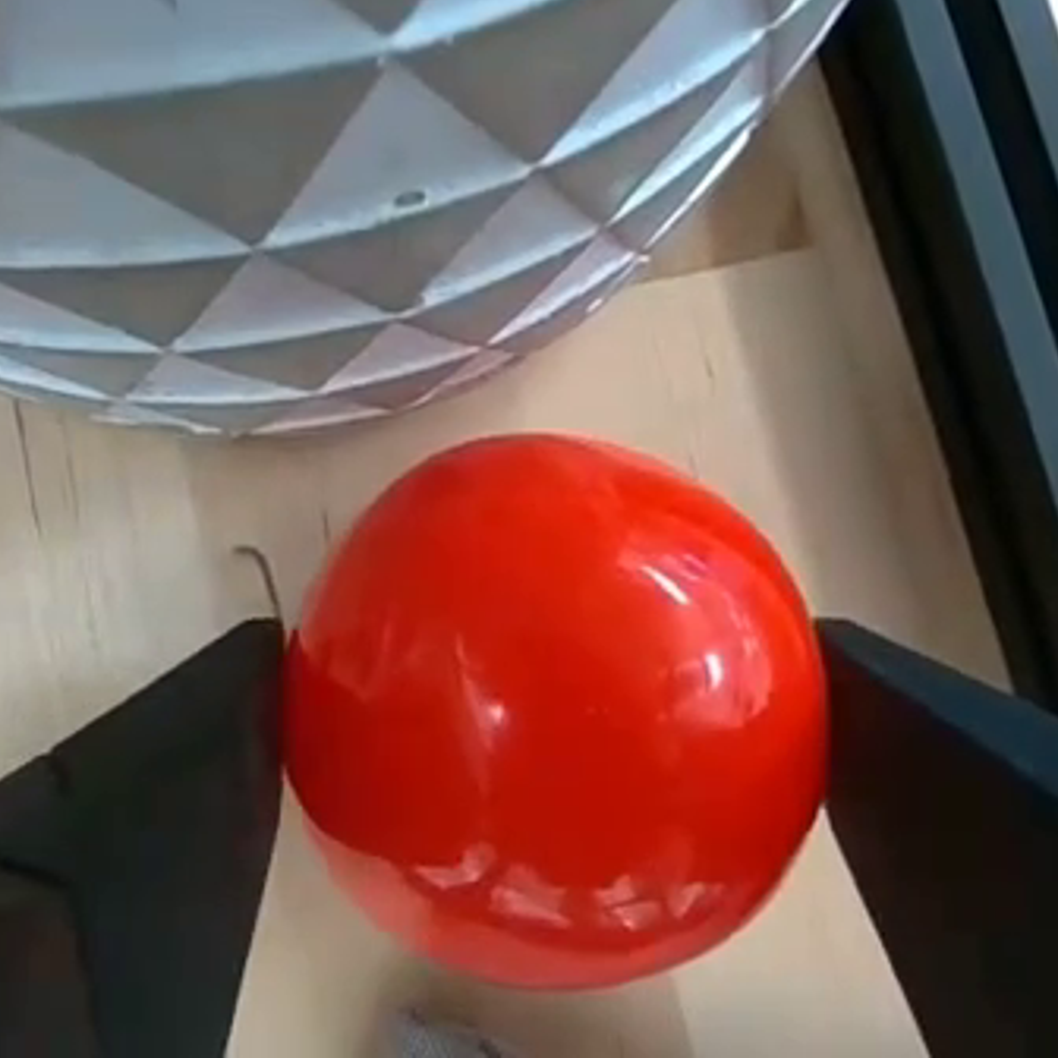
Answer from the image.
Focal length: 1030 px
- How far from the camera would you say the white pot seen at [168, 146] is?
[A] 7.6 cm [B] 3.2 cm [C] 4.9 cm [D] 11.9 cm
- [C] 4.9 cm
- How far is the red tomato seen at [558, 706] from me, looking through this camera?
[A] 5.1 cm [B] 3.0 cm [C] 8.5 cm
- [C] 8.5 cm
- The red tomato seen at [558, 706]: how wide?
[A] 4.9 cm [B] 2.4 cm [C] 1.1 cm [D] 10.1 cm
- [A] 4.9 cm
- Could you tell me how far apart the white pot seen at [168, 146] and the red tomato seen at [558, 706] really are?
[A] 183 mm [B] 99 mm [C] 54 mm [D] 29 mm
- [C] 54 mm
